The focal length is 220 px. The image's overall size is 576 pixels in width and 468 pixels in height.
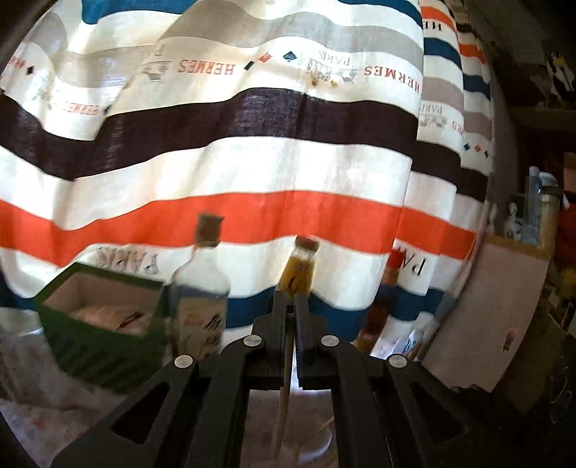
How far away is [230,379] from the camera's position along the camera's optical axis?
59 mm

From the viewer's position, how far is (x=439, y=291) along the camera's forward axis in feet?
1.256

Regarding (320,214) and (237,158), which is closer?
(237,158)

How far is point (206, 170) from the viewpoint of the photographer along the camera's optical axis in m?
0.237

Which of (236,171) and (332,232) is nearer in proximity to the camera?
(236,171)

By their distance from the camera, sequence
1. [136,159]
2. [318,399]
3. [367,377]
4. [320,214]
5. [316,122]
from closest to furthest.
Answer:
[367,377]
[136,159]
[316,122]
[320,214]
[318,399]

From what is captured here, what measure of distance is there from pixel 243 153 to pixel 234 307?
20.5 centimetres

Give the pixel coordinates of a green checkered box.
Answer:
(104, 324)

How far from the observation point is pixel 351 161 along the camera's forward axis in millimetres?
252

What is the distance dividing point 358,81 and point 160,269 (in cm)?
36.8

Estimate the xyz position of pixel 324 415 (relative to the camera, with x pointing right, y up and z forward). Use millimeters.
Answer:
(68, -318, 305)

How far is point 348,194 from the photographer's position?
260 mm

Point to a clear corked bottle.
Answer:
(202, 299)

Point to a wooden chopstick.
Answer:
(284, 389)

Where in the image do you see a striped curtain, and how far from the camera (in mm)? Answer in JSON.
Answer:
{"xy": [252, 144], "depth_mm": 231}

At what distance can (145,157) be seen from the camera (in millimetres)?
207

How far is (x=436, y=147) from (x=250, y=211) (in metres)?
0.336

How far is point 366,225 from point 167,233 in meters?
0.252

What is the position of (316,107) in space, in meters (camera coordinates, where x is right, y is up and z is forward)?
(0.038, 0.171, 0.245)

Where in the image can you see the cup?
(317,448)

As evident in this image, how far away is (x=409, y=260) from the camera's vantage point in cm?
35.4

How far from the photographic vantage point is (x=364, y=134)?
0.236m

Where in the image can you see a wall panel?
(497,317)
